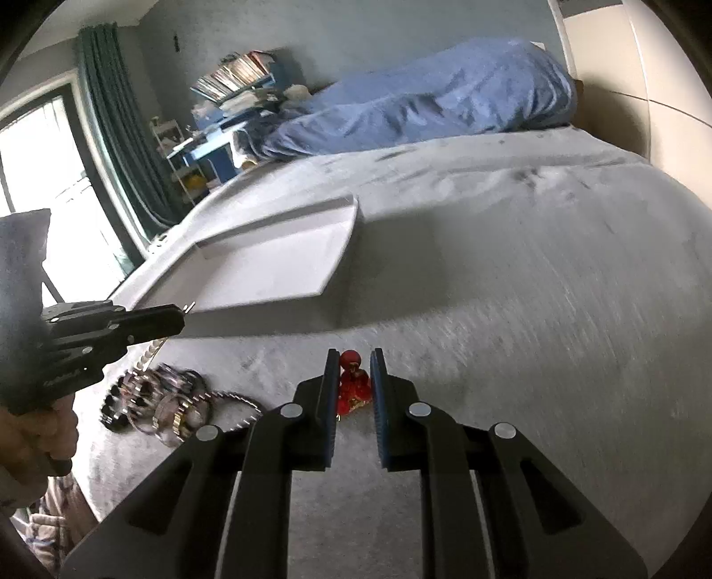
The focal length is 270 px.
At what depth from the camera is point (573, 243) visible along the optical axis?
19.0 cm

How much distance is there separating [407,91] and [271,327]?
1054 mm

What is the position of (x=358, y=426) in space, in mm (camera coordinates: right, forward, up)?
(3, 136, -72)

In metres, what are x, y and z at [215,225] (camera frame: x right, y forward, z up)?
(-0.333, 0.594, 0.162)

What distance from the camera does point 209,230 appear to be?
22.65 inches

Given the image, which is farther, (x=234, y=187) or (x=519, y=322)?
(x=234, y=187)

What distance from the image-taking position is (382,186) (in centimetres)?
44.3

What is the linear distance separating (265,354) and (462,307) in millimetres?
150

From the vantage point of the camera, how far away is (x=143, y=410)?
0.578ft

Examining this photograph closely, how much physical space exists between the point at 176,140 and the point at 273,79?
3.607 ft

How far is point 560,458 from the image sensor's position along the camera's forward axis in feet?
0.27

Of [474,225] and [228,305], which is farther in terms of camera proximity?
[474,225]

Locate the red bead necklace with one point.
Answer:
[353,381]

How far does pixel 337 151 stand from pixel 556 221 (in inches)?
35.01

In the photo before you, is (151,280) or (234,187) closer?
(151,280)

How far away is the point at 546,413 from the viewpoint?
0.340 feet

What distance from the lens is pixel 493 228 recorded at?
24.6 cm

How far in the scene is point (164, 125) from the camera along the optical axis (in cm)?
159.8
